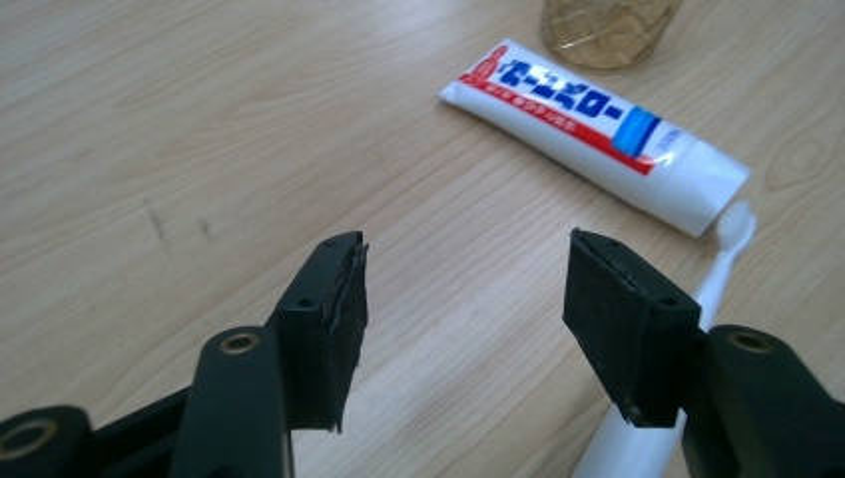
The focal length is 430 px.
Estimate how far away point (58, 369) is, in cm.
19.6
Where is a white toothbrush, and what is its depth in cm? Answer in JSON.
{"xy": [628, 451], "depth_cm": 15.9}
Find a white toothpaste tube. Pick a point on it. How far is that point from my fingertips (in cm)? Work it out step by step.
Where the fingertips would meet: at (459, 267), depth ≈ 11.4 cm
White toothpaste tube: at (676, 178), depth ≈ 18.9 cm
Ahead = object depth - fingertip depth = 18.9 - 11.4 = 7.5 cm
Right of the fingertips ≈ 10.2 cm
Down from the fingertips ≈ -3.4 cm
Distance = √(ahead² + right² + down²) = √(7.5² + 10.2² + (-3.4)²) = 13.1 cm
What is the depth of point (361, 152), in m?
0.242
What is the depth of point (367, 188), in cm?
23.1
